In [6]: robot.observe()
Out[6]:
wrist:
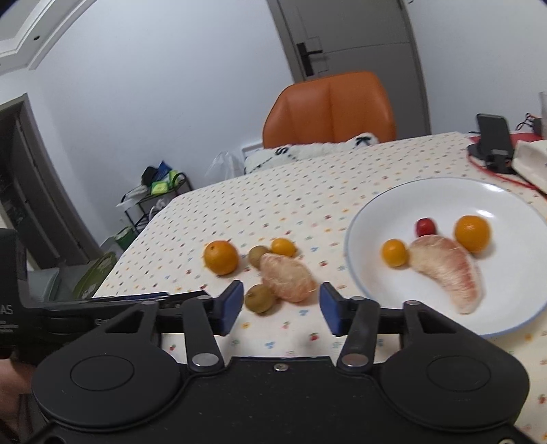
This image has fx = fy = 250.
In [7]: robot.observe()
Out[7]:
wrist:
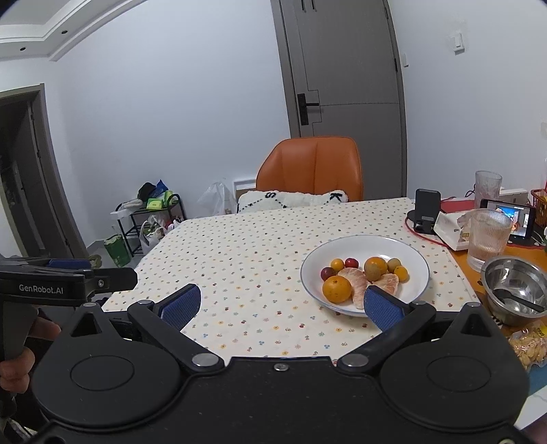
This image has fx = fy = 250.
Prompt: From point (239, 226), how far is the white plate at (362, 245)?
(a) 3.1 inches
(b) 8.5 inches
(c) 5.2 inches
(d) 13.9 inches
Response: d

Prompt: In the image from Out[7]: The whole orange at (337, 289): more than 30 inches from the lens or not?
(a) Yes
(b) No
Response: b

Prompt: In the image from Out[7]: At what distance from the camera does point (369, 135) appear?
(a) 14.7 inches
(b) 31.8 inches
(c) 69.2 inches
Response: c

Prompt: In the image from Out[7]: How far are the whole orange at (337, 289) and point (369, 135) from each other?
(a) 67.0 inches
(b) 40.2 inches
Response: a

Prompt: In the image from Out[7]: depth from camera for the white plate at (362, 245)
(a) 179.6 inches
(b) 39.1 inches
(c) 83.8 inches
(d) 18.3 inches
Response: d

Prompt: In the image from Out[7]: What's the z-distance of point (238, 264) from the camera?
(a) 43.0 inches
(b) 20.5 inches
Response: b

